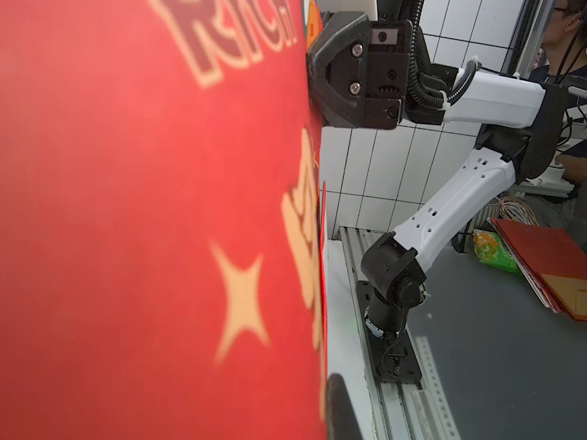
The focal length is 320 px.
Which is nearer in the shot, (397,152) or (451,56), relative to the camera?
(451,56)

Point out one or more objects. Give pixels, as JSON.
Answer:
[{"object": "bag", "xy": [36, 217]}]

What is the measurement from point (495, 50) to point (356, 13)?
54.1 centimetres

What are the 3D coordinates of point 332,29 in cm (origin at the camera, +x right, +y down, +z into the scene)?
(2.4, -10.7, 18.8)

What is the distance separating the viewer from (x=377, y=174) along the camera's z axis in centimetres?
72.5

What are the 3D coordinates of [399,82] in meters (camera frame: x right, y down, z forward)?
(0.068, -0.082, 0.197)

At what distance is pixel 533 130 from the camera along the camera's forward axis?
0.421 meters

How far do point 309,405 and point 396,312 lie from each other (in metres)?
0.449

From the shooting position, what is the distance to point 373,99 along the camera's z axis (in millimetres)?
194

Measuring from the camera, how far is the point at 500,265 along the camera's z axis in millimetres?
687

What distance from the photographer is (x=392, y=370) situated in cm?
46.0

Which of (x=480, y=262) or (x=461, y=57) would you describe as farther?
(x=480, y=262)

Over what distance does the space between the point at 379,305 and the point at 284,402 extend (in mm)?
454

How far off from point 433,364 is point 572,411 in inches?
7.44

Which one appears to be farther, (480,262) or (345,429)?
(480,262)

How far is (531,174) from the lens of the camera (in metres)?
0.449

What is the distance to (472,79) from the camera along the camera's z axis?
1.164ft

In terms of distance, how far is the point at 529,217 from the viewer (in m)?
0.815
